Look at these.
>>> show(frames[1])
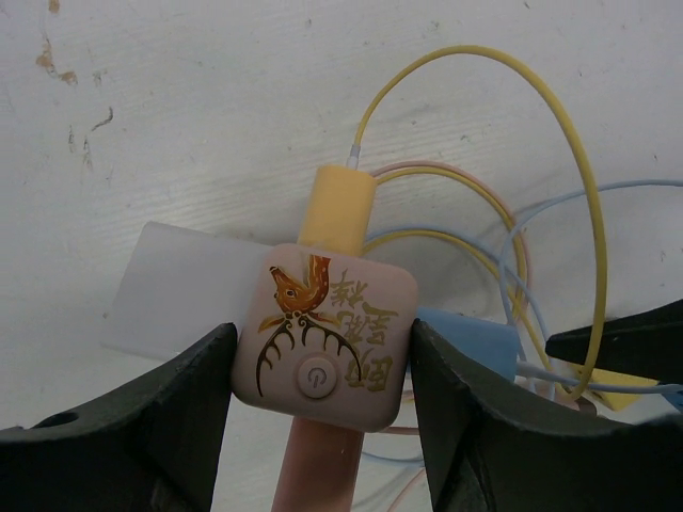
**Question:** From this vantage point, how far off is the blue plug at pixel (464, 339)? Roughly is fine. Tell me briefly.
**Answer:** 6 inches or so.

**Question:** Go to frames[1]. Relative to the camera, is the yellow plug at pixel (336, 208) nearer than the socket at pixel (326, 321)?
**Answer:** no

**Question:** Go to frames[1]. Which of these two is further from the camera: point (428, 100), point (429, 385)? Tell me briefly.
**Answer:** The farther one is point (428, 100).

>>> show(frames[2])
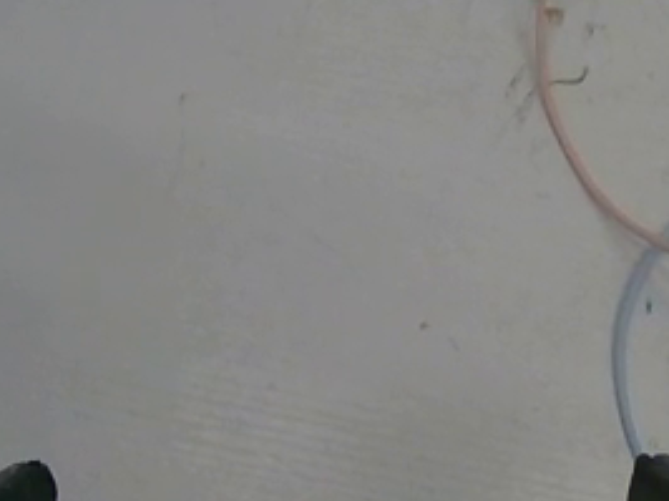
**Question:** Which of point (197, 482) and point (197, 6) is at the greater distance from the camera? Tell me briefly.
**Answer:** That's point (197, 6).

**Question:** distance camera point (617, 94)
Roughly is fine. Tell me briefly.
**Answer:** I'd estimate 14 inches.

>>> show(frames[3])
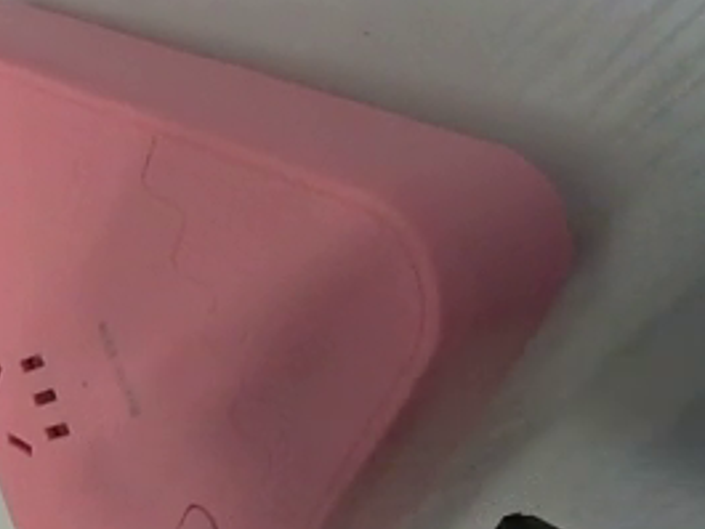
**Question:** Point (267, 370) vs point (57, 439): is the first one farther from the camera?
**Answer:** no

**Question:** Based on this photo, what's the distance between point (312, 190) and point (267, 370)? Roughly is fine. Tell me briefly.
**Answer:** Estimated: 1 inch.

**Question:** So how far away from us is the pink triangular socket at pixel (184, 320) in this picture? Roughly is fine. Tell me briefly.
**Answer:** Estimated at 6 inches.

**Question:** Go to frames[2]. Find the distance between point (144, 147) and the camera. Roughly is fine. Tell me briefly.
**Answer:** Close to 14 inches.

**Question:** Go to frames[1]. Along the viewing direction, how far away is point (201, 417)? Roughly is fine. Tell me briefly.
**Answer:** Point (201, 417) sits about 4 inches away.

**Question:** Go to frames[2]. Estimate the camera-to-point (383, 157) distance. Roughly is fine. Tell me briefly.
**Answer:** About 14 inches.

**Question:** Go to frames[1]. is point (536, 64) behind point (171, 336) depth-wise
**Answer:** yes

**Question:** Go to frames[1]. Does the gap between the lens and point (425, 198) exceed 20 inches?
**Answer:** no

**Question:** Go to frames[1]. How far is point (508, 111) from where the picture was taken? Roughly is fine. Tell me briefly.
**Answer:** Roughly 10 inches from the viewpoint.

